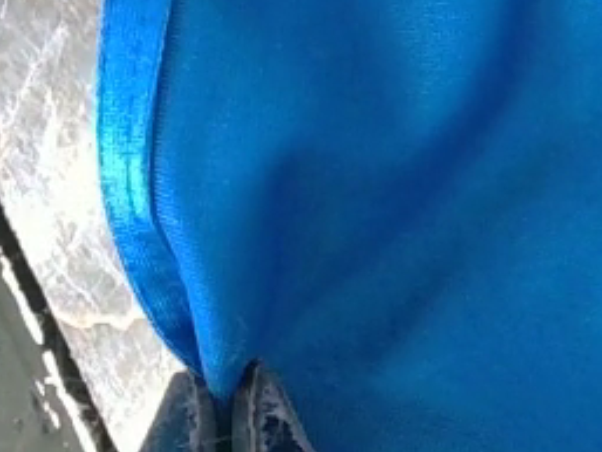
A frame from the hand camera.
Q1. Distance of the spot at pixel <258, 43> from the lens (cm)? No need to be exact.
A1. I'd estimate 14 centimetres.

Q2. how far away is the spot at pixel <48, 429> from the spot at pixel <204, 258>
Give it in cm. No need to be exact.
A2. ~15 centimetres

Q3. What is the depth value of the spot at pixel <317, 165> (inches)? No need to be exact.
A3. I'd say 6 inches.

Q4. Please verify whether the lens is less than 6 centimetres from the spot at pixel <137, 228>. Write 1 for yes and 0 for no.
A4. 0

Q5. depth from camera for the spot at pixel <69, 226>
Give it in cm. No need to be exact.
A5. The depth is 25 centimetres.

